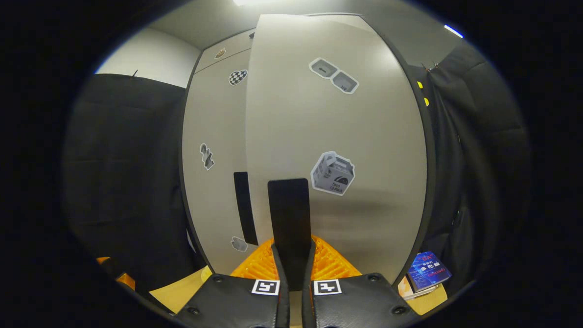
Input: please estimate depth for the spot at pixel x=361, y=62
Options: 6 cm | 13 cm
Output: 13 cm
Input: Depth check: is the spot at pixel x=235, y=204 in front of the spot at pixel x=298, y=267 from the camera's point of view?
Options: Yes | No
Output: No
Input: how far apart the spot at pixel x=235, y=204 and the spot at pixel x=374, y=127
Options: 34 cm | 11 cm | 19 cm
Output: 19 cm
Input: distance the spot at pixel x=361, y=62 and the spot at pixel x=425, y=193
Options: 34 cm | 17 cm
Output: 17 cm
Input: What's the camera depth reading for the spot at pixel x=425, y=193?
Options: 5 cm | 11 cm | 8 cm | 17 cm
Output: 11 cm
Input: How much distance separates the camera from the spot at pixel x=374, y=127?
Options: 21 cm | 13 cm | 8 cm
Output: 13 cm
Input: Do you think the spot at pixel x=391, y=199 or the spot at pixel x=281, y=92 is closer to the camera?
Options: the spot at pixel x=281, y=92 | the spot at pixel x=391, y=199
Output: the spot at pixel x=391, y=199
